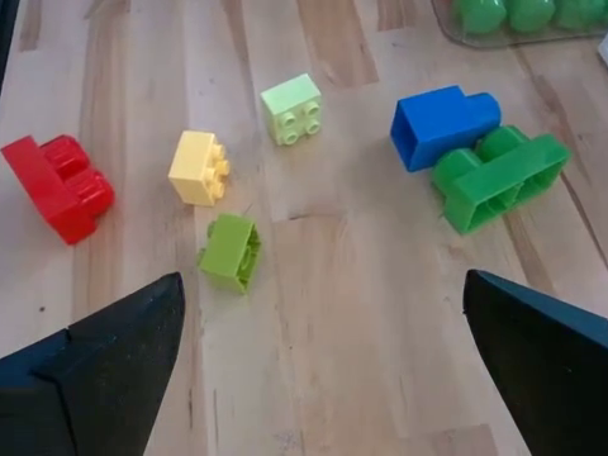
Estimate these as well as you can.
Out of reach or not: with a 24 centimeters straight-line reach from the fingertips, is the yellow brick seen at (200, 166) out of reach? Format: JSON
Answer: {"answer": false}
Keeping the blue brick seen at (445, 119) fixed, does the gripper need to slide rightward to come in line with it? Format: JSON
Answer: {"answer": true}
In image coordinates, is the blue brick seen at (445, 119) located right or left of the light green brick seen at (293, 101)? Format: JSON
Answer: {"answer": "right"}
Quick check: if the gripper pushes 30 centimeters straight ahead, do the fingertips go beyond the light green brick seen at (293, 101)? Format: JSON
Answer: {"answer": true}
